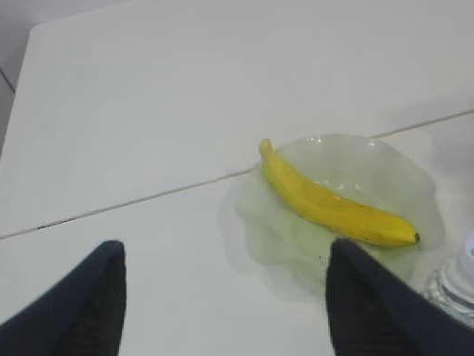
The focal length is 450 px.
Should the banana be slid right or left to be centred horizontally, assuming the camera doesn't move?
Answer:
left
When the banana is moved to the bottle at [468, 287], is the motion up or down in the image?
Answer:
down
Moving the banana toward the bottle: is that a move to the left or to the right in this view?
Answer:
right
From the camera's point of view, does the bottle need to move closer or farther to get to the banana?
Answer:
farther
